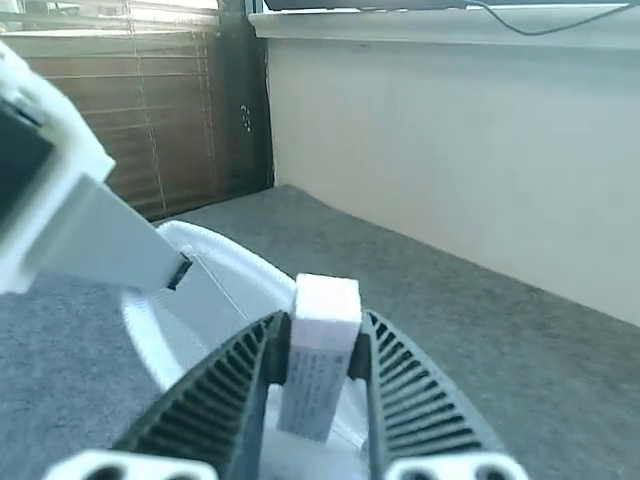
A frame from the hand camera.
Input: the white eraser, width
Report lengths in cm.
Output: 1.7 centimetres wide.
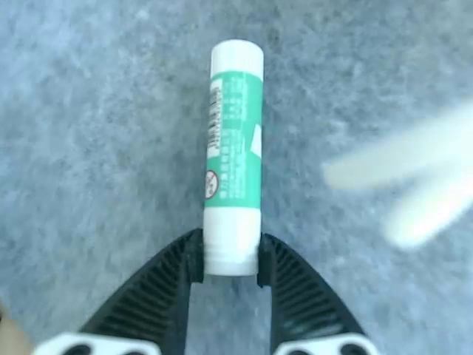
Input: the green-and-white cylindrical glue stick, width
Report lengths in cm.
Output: 1.9 centimetres wide.
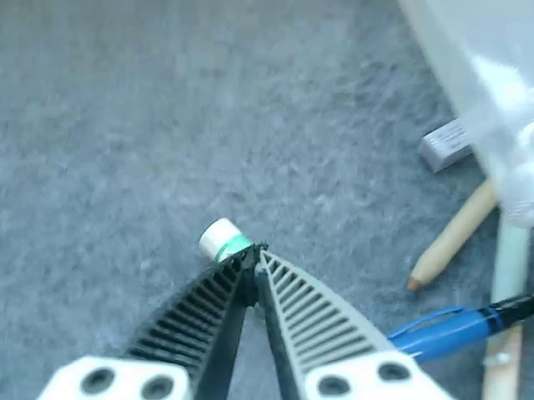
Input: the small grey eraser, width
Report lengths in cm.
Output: 2.6 centimetres wide.
